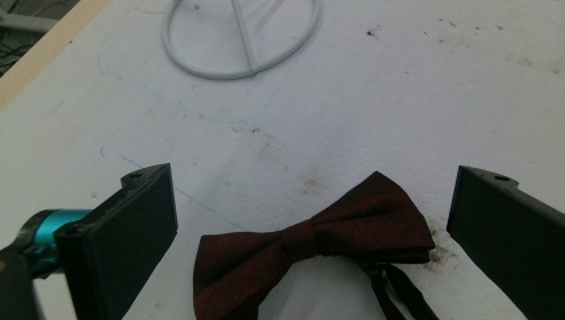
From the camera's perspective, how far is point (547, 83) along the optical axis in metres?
0.18

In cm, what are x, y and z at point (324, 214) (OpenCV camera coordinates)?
(2.2, 2.8, 14.9)

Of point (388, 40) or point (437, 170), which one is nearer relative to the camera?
point (437, 170)

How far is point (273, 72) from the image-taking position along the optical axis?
214mm

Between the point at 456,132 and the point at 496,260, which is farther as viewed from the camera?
the point at 456,132

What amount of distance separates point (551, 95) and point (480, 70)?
41 mm

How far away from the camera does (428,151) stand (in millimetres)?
173

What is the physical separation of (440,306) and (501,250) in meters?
0.08

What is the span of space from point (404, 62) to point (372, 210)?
0.380 feet

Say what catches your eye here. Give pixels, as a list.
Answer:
- bow tie (313, 246)
- ring (227, 75)

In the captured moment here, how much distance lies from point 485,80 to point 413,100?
48 millimetres

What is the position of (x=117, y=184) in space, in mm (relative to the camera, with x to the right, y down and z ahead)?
(-111, 17, 194)

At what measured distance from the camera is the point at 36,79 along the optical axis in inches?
9.83

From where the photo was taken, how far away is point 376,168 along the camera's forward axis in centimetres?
17.3

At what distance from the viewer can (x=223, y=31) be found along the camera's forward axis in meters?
0.24

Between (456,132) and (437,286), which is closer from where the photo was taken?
(437,286)

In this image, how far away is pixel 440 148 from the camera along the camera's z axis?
6.79 inches

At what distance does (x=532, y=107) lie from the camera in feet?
0.57
